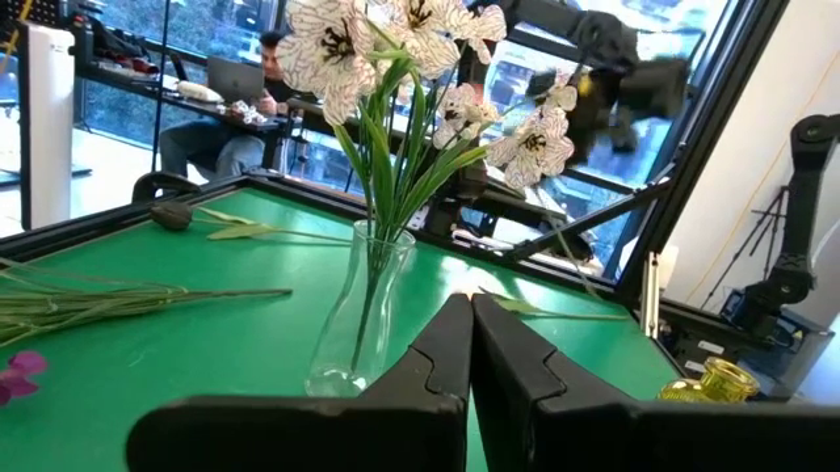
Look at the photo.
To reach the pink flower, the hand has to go left.
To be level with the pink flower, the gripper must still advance 0.127m.
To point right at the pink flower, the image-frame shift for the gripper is down.
